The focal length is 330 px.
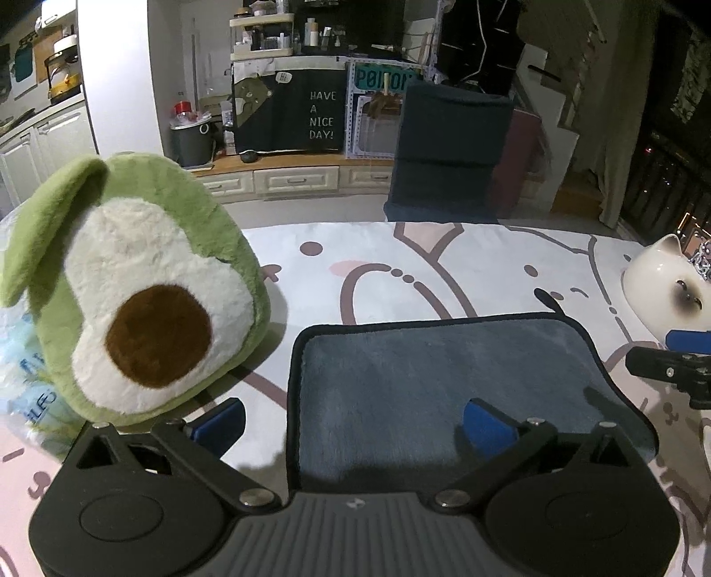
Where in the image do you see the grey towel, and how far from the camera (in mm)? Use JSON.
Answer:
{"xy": [445, 377], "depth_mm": 247}

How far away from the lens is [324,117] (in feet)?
5.141

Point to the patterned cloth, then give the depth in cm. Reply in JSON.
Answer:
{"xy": [467, 266], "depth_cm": 35.2}

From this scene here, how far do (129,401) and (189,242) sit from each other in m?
0.109

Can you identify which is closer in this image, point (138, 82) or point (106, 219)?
point (106, 219)

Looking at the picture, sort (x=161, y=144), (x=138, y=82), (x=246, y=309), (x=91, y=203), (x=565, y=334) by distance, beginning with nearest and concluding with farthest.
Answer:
(x=91, y=203)
(x=246, y=309)
(x=565, y=334)
(x=138, y=82)
(x=161, y=144)

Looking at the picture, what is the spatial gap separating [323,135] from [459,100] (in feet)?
3.552

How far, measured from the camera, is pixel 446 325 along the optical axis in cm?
28.3

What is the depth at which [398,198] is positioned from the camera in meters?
1.028

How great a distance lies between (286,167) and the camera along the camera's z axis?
1.683 meters

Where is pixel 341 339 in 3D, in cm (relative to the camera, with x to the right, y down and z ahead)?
(-1.0, 1.2, 26.0)

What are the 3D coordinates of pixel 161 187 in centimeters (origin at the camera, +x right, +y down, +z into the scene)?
(-12.4, -8.8, 17.4)

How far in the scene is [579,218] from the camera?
2.175m

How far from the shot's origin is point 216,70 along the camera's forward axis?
4.931 feet

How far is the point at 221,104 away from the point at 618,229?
124.73 inches

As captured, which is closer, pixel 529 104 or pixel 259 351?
pixel 259 351

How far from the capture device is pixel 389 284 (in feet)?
1.059

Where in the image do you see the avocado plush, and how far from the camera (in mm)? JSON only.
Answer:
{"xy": [133, 289], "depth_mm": 164}

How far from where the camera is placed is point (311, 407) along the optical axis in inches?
8.67

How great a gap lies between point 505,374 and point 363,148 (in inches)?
69.97
